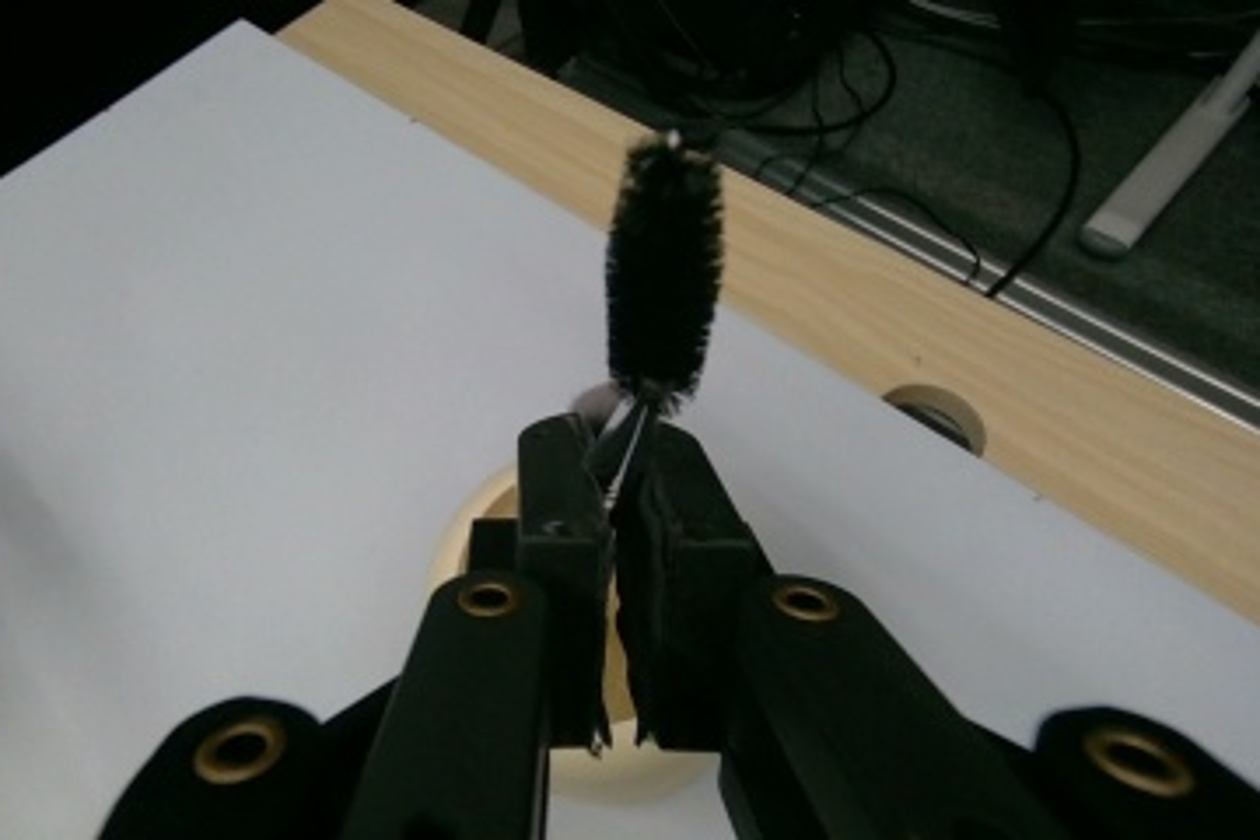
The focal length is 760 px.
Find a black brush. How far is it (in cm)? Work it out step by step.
Location: (663, 271)
Opposite edges: (648, 442), (675, 131)
Size in the image = sqrt((675 - 648)^2 + (442 - 131)^2) = 312 px
True size ≈ 3.7 cm
Distance = focal length * true size / size in the image = 760 * 3.7 / 312 = 9.0 cm
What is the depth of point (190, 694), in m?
0.316
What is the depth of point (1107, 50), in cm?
128.3
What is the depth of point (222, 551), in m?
0.347
